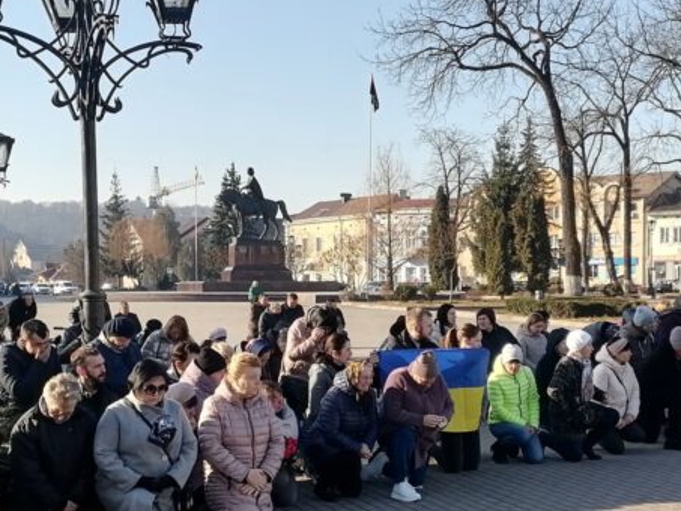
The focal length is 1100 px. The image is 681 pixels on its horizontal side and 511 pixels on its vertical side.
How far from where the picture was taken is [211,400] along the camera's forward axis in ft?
29.4

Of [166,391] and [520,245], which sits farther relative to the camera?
[520,245]

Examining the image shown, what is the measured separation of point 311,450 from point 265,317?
697 cm

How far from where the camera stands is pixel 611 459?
12330mm

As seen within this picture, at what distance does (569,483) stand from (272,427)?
3630mm

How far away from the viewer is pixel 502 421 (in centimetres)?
1227

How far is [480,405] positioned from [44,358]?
15.3 ft

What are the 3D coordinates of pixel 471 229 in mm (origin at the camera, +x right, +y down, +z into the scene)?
(8918, -1739, 74388)

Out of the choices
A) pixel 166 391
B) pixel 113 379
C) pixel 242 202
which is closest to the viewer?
pixel 166 391

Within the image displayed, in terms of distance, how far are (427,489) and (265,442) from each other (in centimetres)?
255

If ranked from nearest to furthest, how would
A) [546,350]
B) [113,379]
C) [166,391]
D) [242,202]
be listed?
[166,391]
[113,379]
[546,350]
[242,202]

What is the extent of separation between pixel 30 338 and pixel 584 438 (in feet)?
20.2

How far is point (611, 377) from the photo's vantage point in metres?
12.4

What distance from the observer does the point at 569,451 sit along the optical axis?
12.3 meters

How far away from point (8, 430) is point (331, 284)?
4813cm

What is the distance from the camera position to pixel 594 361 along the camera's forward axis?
1273 cm

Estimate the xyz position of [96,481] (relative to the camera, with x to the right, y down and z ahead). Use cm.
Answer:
(-183, 171, 831)

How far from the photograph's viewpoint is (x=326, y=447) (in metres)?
10.3

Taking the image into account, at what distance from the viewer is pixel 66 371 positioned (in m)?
9.01

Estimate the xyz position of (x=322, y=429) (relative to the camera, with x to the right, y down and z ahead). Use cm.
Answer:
(-17, 166, 1038)

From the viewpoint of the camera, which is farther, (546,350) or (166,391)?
(546,350)

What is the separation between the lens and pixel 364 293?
64.1m
